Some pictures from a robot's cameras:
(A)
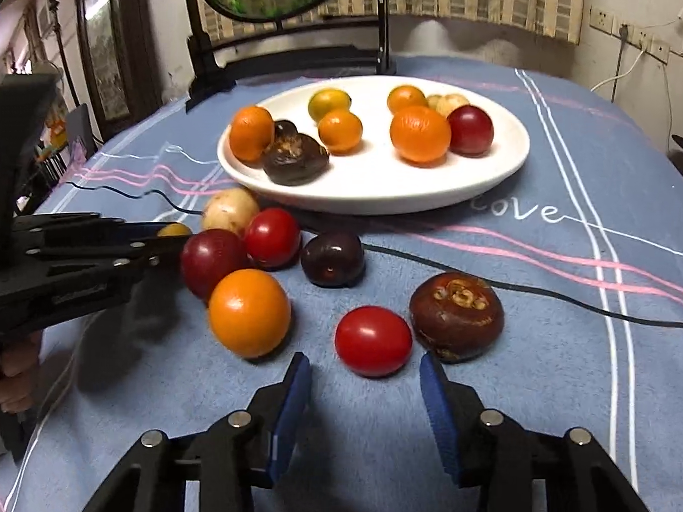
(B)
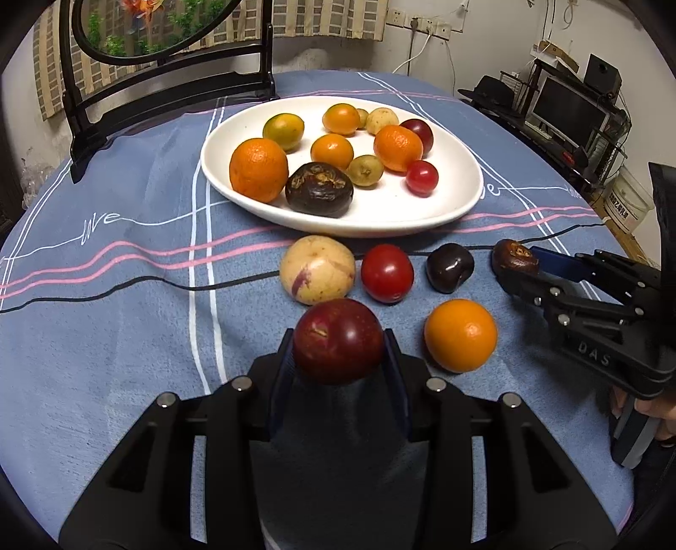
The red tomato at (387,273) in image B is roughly 3.1 centimetres across.
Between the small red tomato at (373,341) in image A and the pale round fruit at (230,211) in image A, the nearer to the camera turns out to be the small red tomato.
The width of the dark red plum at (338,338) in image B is 3.7 centimetres.
